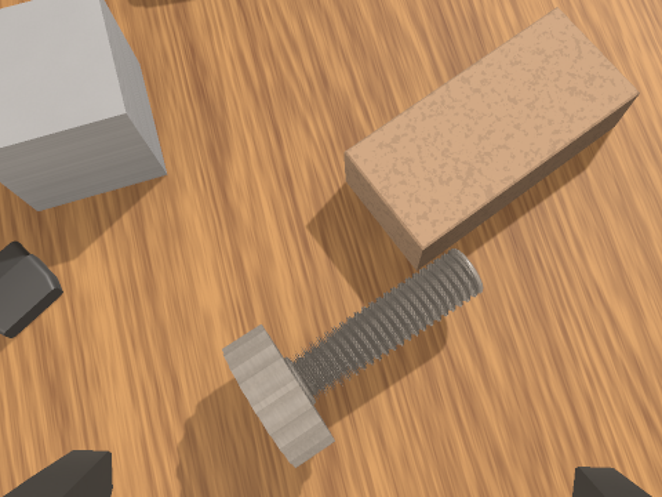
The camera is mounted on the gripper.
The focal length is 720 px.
> Give me the range from the camera to the point at [479, 151]. Tell me briefly.
The estimated depth of the point at [479, 151] from the camera is 0.266m.
> So how far is the box near [487, 135] from the plug near [11, 290]? Tell me briefly.
Straight-line distance, the box near [487, 135] to the plug near [11, 290]: 0.191m.
> Measure how far the cube near [54, 101] and the bolt near [342, 352] are from each other. Tell me briefly.
The distance from the cube near [54, 101] to the bolt near [342, 352] is 0.133m.
